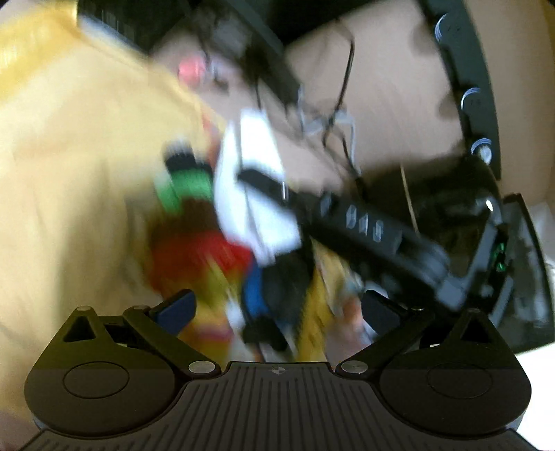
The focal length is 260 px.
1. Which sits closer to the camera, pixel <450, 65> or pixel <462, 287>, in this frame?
Pixel <462, 287>
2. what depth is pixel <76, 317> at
0.070 metres
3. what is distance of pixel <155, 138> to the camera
0.204 metres
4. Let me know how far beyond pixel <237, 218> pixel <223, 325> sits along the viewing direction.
0.035 metres
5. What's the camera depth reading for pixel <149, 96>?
0.205 metres
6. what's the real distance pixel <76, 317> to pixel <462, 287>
0.196 metres
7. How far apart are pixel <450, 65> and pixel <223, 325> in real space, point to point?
0.521 metres
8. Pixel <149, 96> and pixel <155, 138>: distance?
0.049 metres
